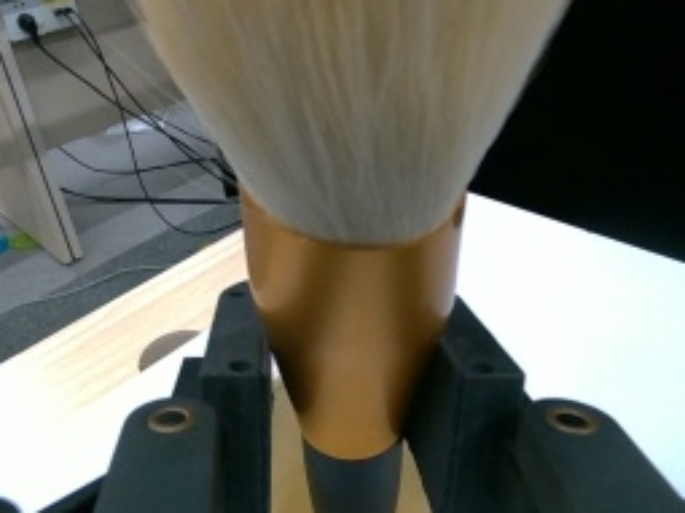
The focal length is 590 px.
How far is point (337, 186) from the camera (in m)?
0.064
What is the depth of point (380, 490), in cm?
9.5
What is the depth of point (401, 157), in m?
0.061
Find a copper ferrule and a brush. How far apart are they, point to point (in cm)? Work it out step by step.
Copper ferrule: at (353, 299), depth ≈ 7.4 cm
Brush: at (347, 65), depth ≈ 5.4 cm
Offset across the image ≈ 2.2 cm
Depth offset = 7.4 - 5.4 = 2.0 cm
Total distance = √(offset across the image² + depth offset²) = √(2.2² + 2.0²) = 3.0 cm
